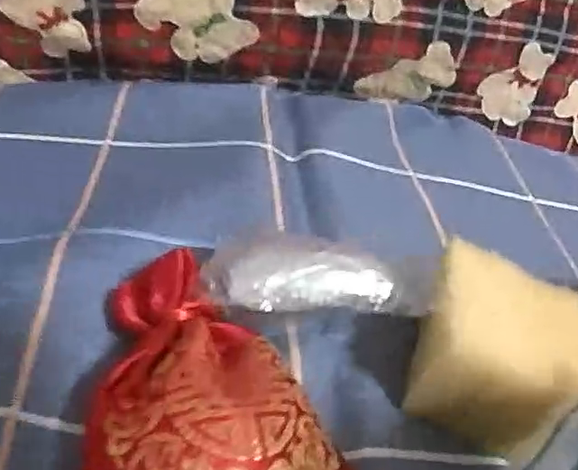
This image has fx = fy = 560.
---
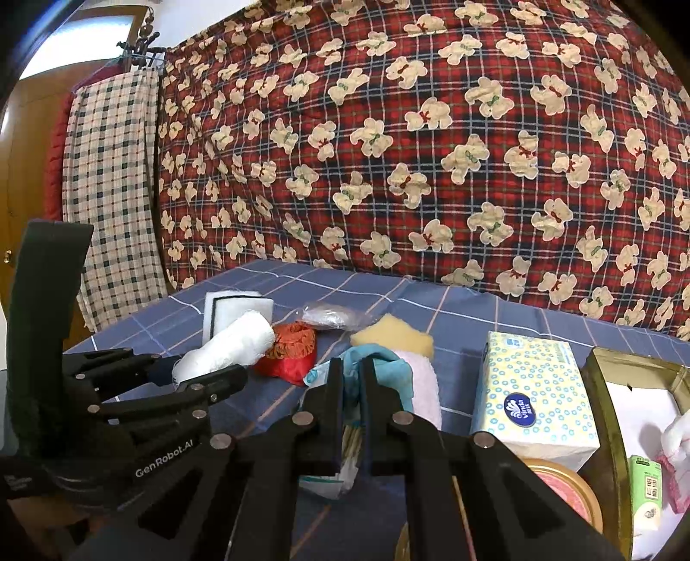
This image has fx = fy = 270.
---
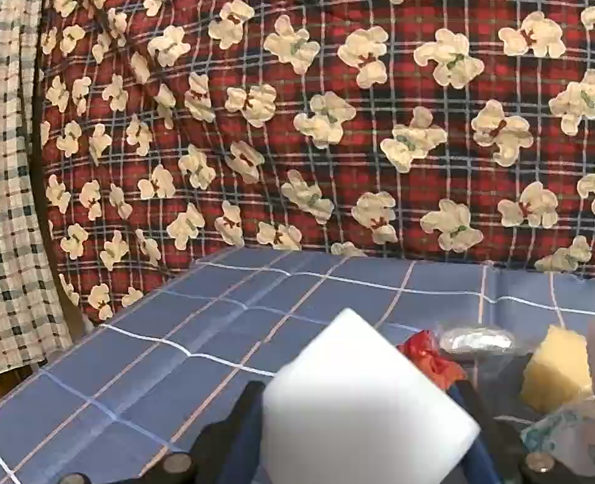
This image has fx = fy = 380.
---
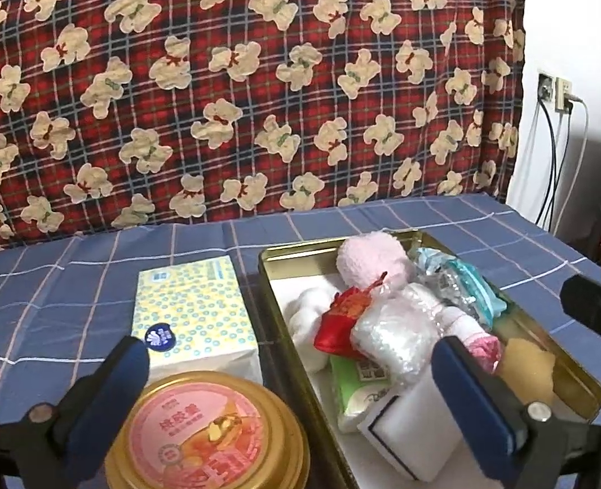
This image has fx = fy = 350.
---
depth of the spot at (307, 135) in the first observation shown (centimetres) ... 32.3
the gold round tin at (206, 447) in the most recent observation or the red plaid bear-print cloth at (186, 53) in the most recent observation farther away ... red plaid bear-print cloth
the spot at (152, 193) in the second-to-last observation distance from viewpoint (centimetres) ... 63.0
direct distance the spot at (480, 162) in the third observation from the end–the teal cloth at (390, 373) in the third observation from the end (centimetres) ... 36.2
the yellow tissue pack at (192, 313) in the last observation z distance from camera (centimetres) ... 24.4
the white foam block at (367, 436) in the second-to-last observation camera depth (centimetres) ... 8.6
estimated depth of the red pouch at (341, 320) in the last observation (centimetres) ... 21.8
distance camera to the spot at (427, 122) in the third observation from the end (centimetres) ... 32.9
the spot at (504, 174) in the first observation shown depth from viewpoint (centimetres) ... 35.1
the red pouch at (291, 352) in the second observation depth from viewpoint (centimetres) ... 23.8
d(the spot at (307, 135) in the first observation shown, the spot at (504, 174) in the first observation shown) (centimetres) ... 13.7
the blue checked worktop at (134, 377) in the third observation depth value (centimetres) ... 27.2
